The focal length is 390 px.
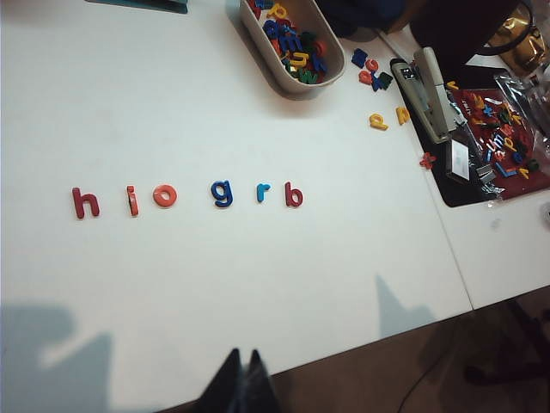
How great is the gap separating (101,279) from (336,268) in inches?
10.75

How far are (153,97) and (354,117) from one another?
11.97 inches

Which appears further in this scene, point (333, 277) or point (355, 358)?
point (355, 358)

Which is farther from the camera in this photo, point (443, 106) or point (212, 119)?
point (443, 106)

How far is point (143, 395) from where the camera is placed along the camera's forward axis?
0.362m

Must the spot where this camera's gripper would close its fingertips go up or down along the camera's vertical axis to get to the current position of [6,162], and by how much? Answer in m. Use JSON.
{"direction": "up", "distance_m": 0.082}

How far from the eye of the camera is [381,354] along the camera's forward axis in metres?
1.334

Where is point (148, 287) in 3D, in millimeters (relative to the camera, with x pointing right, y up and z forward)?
(-136, -81, 396)

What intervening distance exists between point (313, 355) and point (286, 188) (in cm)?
20.5

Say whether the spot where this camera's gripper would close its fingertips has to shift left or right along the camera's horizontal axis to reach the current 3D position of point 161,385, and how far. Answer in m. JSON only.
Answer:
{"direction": "left", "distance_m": 0.105}

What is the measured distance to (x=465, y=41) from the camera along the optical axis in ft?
2.410

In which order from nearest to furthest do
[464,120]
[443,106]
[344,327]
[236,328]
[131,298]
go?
[131,298]
[236,328]
[344,327]
[443,106]
[464,120]

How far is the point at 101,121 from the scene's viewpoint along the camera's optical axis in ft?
1.431

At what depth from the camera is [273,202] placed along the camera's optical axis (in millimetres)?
496

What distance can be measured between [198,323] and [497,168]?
0.597 metres

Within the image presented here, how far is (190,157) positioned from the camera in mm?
468

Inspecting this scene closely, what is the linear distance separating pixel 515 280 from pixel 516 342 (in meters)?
1.224

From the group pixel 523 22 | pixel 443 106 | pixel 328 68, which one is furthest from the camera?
pixel 523 22

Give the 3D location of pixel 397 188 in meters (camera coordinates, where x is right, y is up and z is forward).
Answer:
(0.177, 0.030, 0.601)

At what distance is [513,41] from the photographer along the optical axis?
0.774 meters

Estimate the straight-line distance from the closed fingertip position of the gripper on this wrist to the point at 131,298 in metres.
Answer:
0.327

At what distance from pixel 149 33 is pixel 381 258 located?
1.395 feet

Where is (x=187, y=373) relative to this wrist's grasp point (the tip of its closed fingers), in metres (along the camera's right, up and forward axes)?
(-0.083, -0.125, 0.290)

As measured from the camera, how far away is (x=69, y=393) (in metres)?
0.339

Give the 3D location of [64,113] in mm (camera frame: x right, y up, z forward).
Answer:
(-234, 101, 422)

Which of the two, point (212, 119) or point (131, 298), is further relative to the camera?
point (212, 119)

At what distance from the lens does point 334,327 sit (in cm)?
47.1
